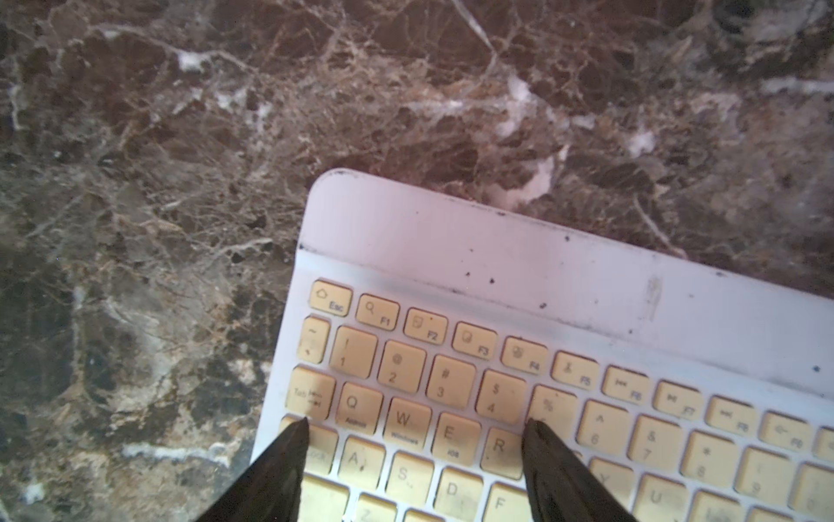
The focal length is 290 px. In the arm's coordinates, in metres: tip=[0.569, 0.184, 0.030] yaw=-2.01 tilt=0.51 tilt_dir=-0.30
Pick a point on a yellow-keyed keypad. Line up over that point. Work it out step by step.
Yellow-keyed keypad: pixel (502, 397)
Where the gripper would land: (415, 429)
Gap right in the image ~ 0.029 m
Gap up in the image ~ 0.010 m
Image right, in the arm's axes = (cos(yaw), sin(yaw)) = (cos(-2.01), sin(-2.01)) = (-0.425, -0.905)
Image up, in the arm's axes = (-sin(yaw), cos(yaw)) = (0.905, -0.425)
Move = gap right * image right + gap up * image up = 0.029 * (-0.425, -0.905) + 0.010 * (0.905, -0.425) = (-0.003, -0.030) m
Target = tip + move = (0.569, 0.184) + (-0.003, -0.030) = (0.566, 0.154) m
Distance to move = sqrt((-0.003)**2 + (-0.030)**2) = 0.030 m
Lined up to begin with (within 0.02 m)? 0.030 >= 0.02, so no
